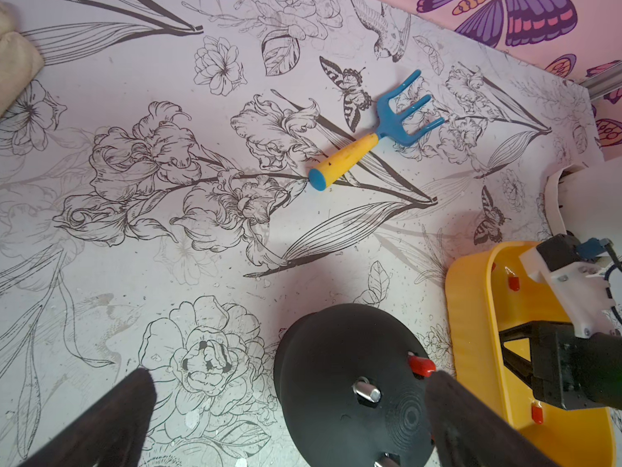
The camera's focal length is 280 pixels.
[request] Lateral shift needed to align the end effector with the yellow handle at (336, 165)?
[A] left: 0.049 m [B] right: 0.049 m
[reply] [B] right: 0.049 m
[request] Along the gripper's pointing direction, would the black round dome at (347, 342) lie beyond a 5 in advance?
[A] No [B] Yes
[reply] [A] No
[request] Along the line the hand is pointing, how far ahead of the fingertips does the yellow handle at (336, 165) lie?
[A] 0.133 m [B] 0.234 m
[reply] [B] 0.234 m
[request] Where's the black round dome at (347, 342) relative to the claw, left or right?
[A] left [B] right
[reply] [B] right
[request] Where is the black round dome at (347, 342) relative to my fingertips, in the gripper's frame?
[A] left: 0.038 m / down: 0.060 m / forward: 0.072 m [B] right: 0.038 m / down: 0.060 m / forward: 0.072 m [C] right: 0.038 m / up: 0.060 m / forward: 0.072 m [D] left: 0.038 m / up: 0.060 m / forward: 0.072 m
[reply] [B] right: 0.038 m / down: 0.060 m / forward: 0.072 m
